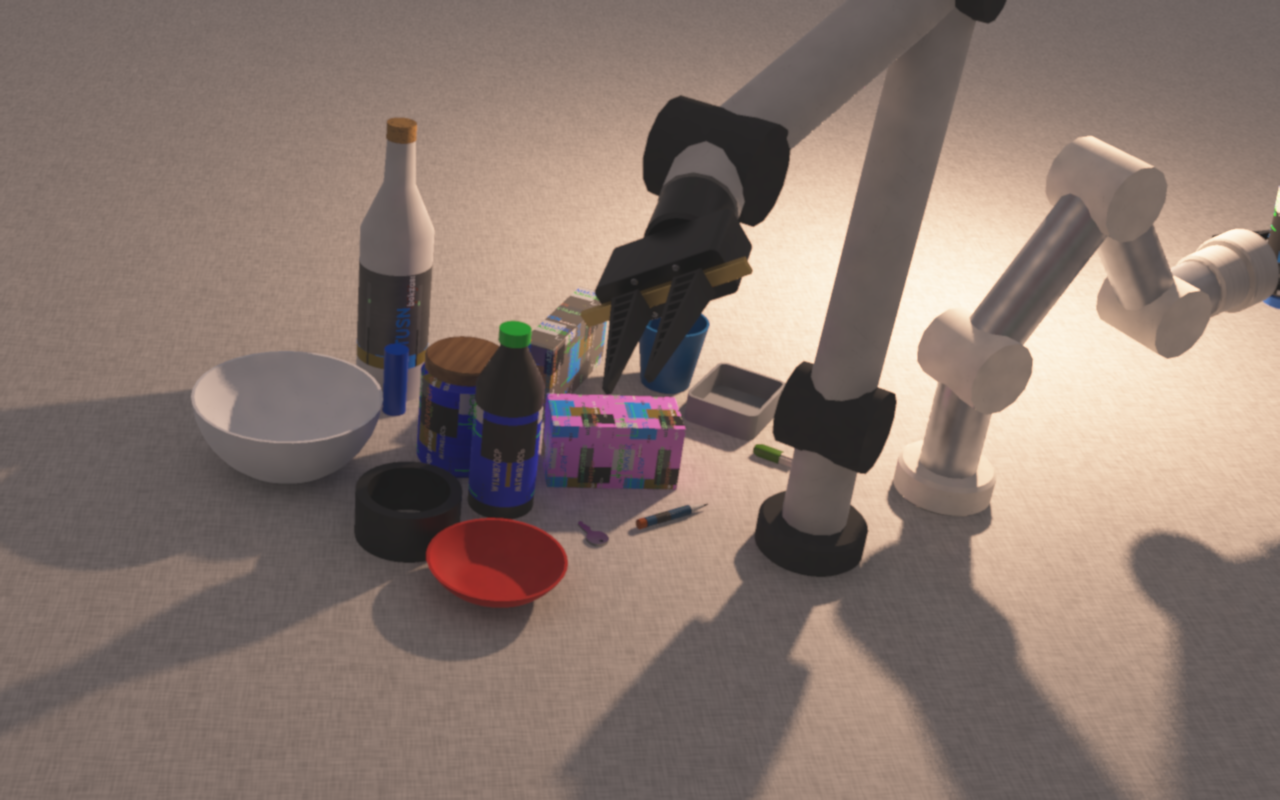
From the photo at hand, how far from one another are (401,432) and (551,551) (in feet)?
0.904

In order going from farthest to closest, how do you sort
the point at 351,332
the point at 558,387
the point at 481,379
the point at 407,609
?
the point at 351,332, the point at 558,387, the point at 481,379, the point at 407,609

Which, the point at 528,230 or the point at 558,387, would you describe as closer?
the point at 558,387

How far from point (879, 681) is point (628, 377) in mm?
553

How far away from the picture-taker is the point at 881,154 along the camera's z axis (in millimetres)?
1290

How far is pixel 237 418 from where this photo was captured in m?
1.512

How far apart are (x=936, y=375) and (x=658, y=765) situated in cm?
54.0

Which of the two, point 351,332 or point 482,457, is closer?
point 482,457

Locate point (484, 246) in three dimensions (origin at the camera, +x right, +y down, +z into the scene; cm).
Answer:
(-20.7, -20.4, 200.9)

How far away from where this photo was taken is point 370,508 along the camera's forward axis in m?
1.358

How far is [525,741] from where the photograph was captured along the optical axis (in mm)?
1187

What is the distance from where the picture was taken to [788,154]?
1189 millimetres

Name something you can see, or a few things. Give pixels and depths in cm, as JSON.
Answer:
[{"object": "bowl", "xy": [287, 413], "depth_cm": 154.1}]

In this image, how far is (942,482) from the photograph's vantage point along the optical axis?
5.061ft

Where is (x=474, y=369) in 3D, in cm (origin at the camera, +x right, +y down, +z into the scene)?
(-16.0, -2.9, 145.8)

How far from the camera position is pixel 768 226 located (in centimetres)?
218.9

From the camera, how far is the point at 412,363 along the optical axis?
1.609 meters

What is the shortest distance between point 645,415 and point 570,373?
0.559 feet
